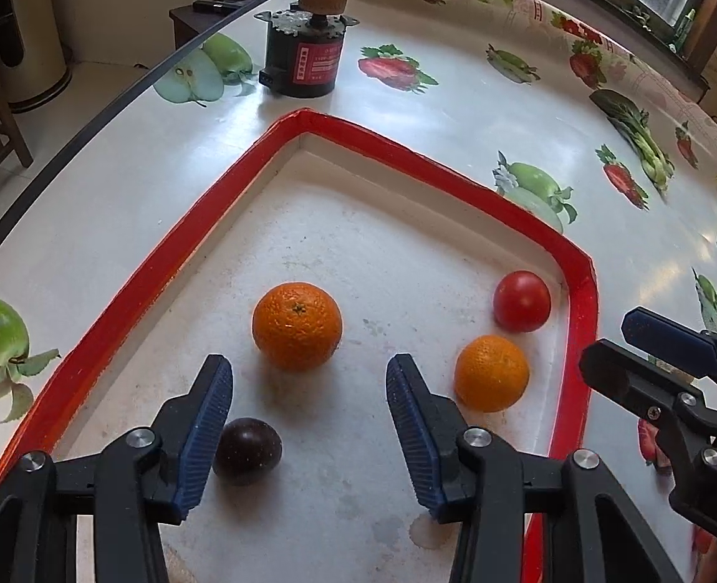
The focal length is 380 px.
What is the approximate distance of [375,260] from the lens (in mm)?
200

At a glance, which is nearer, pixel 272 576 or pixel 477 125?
pixel 272 576

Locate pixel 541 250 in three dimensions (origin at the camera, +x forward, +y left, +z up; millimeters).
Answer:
(217, -114, 23)

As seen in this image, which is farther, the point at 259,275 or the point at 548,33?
the point at 548,33

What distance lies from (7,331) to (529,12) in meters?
0.579

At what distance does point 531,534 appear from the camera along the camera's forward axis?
5.58 inches

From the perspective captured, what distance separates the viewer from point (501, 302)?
0.619 ft

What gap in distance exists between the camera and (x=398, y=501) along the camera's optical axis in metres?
0.146

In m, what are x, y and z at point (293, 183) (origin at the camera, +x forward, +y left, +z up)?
(0.213, 0.037, 0.062)

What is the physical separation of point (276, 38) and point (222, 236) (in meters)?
0.153

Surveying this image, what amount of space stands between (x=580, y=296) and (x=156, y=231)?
0.243 metres

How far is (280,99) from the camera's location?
255mm

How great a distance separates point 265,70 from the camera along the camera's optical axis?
237mm

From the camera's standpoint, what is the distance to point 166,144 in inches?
7.84

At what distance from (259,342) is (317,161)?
12.8 cm

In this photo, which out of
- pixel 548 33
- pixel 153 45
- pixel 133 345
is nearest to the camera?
pixel 133 345

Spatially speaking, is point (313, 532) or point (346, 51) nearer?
point (313, 532)

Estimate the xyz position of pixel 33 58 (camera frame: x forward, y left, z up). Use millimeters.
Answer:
(964, 1367, 993)

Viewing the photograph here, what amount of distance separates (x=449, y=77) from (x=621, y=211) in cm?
21.1

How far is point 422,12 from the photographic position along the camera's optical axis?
40.2 cm

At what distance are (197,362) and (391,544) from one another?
115mm

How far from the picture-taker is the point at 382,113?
0.271 meters

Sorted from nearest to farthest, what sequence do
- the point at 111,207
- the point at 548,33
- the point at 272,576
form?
the point at 272,576
the point at 111,207
the point at 548,33
